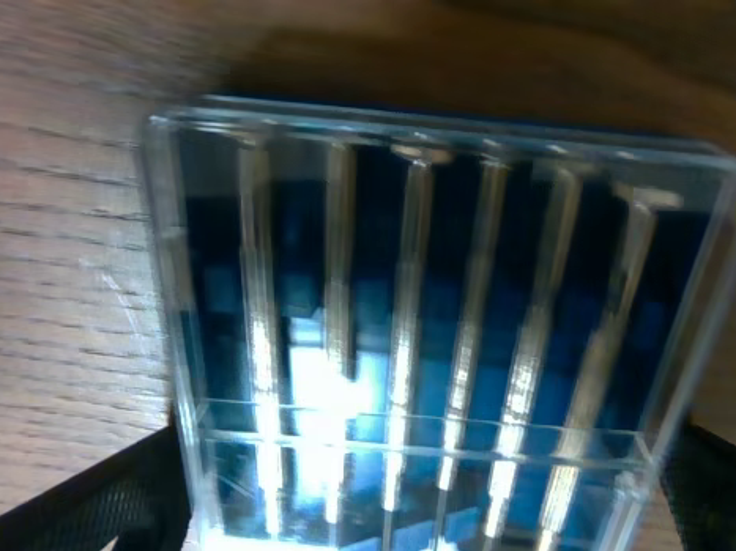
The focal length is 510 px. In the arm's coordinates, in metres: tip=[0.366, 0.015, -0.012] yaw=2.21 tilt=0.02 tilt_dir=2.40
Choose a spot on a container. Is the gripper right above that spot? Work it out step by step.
Container: pixel (451, 281)
Spot straight below the gripper: (426, 468)
Offset right in the image ≈ 0.003 m
Offset up in the image ≈ 0.041 m
Image right, in the arm's axes = (cos(yaw), sin(yaw)) = (cos(2.21), sin(2.21)) = (-0.597, 0.803)
Image up, in the arm's axes = (-sin(yaw), cos(yaw)) = (-0.803, -0.597)
Move = offset right · image right + offset up · image up = 0.003 · (-0.597, 0.803) + 0.041 · (-0.803, -0.597) = (-0.035, -0.022) m
Target = tip + move = (0.366, 0.015) + (-0.035, -0.022) = (0.331, -0.007) m
Distance to move = √((-0.035)² + (-0.022)²) = 0.041 m
Lined up (within 0.02 m)? 0.041 ≥ 0.02, so no
